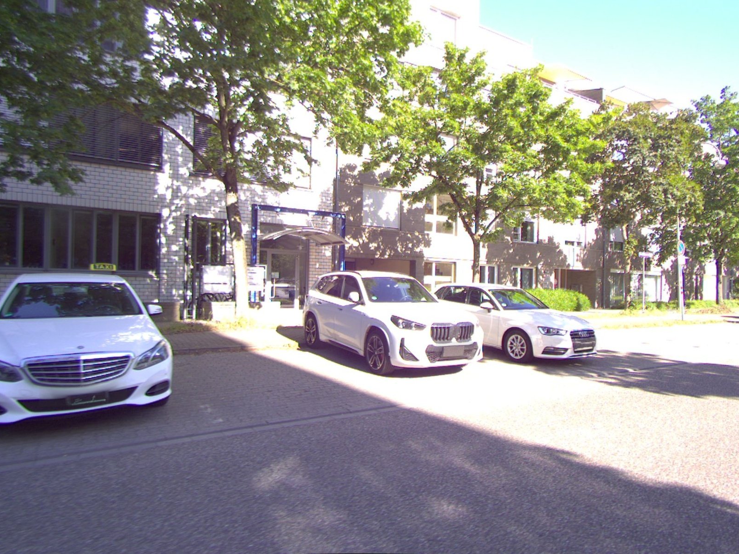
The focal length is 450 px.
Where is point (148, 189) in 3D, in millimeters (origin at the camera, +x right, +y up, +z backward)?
(-7538, 2878, -15451)

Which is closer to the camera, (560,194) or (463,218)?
(560,194)

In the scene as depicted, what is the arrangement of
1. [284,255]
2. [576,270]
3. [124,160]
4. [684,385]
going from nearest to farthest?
[684,385] → [124,160] → [284,255] → [576,270]

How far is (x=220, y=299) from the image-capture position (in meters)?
13.7

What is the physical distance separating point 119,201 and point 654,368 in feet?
50.9

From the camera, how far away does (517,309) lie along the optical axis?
893 centimetres

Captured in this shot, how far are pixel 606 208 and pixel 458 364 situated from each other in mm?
19754

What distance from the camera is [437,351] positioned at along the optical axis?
701 cm

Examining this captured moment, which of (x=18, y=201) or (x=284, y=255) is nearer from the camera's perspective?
(x=18, y=201)

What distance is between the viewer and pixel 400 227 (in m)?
20.8

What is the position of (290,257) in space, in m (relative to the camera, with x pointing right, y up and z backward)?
(-3.85, 0.89, -22.04)

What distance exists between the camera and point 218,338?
9.31 meters

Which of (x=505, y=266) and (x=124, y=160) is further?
(x=505, y=266)

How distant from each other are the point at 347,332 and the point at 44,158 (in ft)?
18.9

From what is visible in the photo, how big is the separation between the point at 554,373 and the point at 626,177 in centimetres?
1486

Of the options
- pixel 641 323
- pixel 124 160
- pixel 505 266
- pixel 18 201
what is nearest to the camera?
pixel 18 201

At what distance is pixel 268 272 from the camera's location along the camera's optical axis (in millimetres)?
17871

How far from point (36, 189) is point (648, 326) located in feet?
66.3

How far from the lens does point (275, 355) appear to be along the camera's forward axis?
27.3ft

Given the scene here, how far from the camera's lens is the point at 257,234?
16336mm

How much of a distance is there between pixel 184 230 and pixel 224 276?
69.8 inches

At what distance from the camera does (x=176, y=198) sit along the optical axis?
52.2 feet

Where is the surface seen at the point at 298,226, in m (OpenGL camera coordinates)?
(-2.44, 1.68, -15.63)
